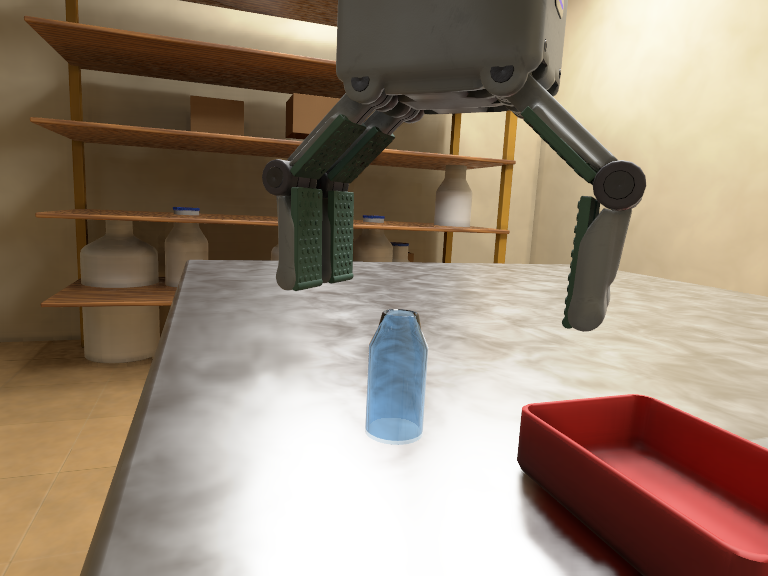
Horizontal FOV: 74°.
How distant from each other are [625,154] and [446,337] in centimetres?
363.0

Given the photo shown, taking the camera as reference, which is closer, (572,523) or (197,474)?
(572,523)

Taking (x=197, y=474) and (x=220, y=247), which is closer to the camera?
(x=197, y=474)

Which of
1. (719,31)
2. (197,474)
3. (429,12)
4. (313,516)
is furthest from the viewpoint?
(719,31)

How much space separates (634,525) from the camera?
199 millimetres

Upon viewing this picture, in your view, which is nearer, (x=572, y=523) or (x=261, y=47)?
(x=572, y=523)

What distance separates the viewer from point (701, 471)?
0.874ft

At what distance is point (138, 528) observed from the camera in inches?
8.34

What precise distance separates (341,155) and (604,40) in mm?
4330

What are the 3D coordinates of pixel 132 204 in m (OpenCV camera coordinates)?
(-1.767, -0.587, 3.563)

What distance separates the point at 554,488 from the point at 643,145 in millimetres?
3801

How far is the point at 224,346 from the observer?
0.479 meters

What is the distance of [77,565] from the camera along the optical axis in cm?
142.5

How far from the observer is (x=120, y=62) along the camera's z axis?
2.996m

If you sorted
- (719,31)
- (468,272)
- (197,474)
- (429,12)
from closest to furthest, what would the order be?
(429,12) < (197,474) < (468,272) < (719,31)

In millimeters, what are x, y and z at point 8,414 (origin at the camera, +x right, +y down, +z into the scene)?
(-1742, 587, 2352)

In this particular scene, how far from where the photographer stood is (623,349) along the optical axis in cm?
54.1

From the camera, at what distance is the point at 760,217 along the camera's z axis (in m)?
2.740

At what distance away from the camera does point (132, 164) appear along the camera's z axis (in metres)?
3.522

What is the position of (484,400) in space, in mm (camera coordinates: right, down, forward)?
(74, 83, 375)

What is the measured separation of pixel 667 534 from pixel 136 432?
0.274 meters

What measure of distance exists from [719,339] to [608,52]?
3.857 meters

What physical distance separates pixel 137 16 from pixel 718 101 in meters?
3.697
